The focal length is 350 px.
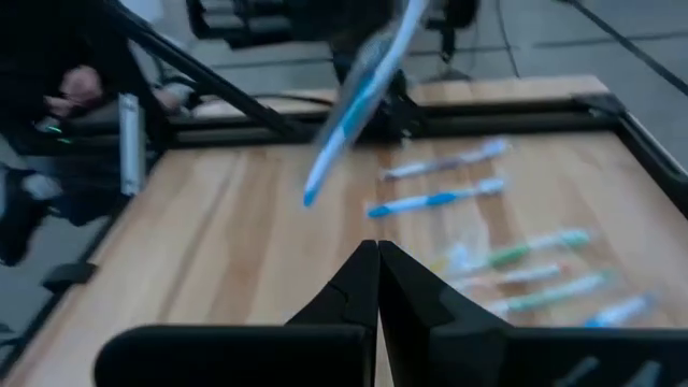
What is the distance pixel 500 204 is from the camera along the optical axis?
1.424 ft

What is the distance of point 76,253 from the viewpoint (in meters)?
0.443

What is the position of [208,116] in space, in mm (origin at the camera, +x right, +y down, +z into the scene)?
(-245, -140, 625)

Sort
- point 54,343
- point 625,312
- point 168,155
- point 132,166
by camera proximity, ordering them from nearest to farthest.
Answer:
point 625,312 < point 54,343 < point 132,166 < point 168,155

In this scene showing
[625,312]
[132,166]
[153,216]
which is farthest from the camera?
[132,166]

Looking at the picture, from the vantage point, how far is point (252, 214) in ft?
1.528

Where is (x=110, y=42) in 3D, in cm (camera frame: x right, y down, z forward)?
(-31.4, -20.4, 46.4)

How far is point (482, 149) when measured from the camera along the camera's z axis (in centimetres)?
51.0

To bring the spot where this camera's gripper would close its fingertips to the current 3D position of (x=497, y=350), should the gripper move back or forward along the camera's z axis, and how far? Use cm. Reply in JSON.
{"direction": "back", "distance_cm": 7.3}

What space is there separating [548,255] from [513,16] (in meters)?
3.316

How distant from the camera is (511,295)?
34.8 cm

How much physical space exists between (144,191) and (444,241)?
0.437 metres

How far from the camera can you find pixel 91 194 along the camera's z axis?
3.298 ft

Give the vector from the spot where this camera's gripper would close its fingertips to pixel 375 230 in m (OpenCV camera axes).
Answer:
(0.028, 0.025, 0.317)

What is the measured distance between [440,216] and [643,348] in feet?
1.333

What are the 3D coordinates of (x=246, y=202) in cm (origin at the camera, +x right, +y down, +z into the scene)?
(-13.5, 1.1, 48.4)

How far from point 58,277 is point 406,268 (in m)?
0.490

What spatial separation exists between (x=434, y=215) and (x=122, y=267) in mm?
390

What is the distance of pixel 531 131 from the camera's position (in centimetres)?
52.9

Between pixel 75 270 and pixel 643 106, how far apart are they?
8.414 ft

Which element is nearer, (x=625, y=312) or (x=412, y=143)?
(x=625, y=312)

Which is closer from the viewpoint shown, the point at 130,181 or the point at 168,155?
the point at 130,181

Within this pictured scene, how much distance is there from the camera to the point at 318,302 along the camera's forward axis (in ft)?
0.220

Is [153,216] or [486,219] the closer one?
[486,219]

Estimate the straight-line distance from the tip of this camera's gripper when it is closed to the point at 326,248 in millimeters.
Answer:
310

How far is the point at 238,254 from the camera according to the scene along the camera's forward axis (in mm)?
420

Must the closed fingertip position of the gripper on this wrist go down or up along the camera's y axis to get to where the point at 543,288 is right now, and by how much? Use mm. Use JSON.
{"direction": "down", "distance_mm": 77}
